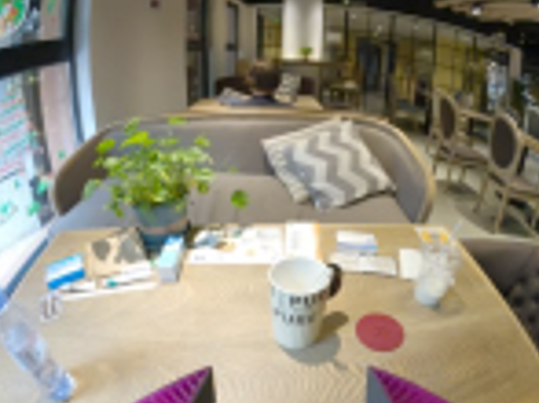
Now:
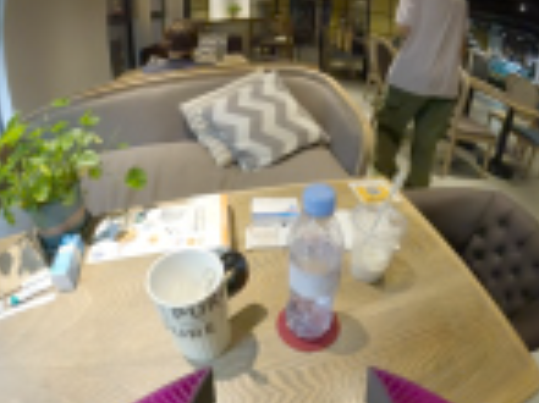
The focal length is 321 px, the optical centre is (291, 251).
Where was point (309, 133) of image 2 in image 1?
[378, 181]
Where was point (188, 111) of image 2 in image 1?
[270, 148]
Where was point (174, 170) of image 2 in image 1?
[253, 199]
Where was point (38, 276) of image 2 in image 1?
[138, 266]
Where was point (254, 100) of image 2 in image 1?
[332, 146]
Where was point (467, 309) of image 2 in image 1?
[504, 335]
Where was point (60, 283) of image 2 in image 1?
[163, 275]
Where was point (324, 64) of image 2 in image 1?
[390, 114]
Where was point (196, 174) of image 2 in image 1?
[273, 206]
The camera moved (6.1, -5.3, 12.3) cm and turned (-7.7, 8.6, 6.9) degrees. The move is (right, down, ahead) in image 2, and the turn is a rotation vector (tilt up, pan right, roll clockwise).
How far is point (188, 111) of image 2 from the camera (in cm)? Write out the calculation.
Same point in image 1: (270, 148)
Lens distortion: too large to triangulate
Depth ≈ 131.0 cm
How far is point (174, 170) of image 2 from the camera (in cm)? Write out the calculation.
Same point in image 1: (253, 199)
Lens distortion: too large to triangulate
Depth ≈ 123.1 cm
